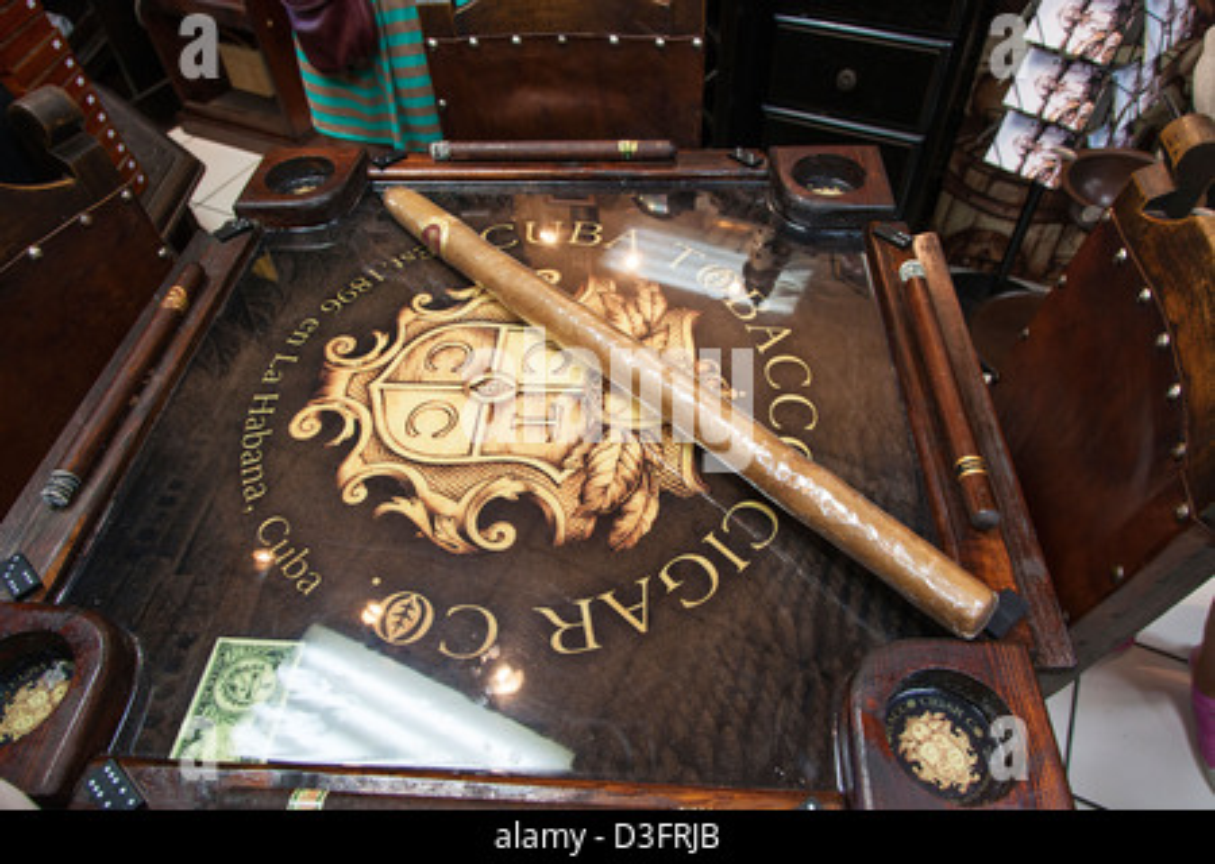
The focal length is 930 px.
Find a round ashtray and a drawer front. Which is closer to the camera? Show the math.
Round ashtray: pixel (946, 735), depth: about 74.9 cm
Drawer front: pixel (857, 76), depth: about 180.0 cm
Depths: 74.9 < 180.0
Answer: round ashtray
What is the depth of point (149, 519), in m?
0.93
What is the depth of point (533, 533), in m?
0.91
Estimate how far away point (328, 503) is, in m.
0.93
